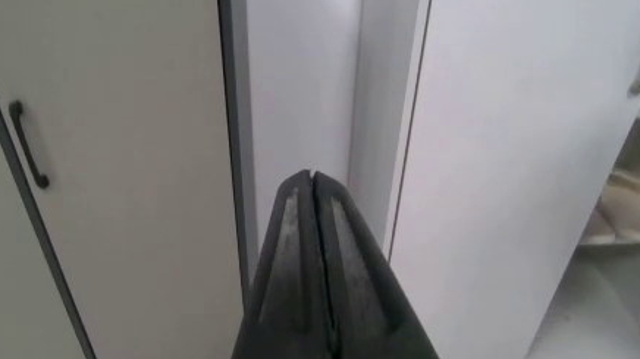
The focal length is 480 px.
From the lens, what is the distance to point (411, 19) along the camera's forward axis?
53.8cm

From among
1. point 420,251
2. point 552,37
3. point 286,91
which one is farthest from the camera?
point 286,91

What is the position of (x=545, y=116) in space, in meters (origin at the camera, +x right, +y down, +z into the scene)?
(0.267, -0.075, 0.606)

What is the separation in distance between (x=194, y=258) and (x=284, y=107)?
360 millimetres

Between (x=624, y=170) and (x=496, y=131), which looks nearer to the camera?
(x=496, y=131)

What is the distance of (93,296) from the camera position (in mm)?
695

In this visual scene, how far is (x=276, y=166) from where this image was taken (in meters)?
0.97

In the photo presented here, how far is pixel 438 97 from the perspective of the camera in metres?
0.57

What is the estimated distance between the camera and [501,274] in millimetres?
759

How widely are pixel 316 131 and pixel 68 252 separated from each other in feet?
1.63

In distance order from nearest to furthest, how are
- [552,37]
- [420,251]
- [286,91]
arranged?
[552,37] < [420,251] < [286,91]

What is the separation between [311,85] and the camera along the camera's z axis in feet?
2.91

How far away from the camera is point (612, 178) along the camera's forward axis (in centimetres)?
95.6

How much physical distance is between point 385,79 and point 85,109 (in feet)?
1.25

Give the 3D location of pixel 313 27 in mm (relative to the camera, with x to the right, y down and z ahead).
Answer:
(-15, -258, 830)

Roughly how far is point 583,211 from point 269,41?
1.808 feet

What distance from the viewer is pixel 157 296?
70.5cm

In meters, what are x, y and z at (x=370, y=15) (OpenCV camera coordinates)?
(0.072, -0.245, 0.741)

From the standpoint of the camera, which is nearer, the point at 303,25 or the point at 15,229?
the point at 15,229

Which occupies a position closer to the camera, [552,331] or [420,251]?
[420,251]

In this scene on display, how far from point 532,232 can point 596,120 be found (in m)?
0.18

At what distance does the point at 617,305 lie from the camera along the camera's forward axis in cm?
102.5

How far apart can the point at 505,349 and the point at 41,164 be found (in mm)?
810
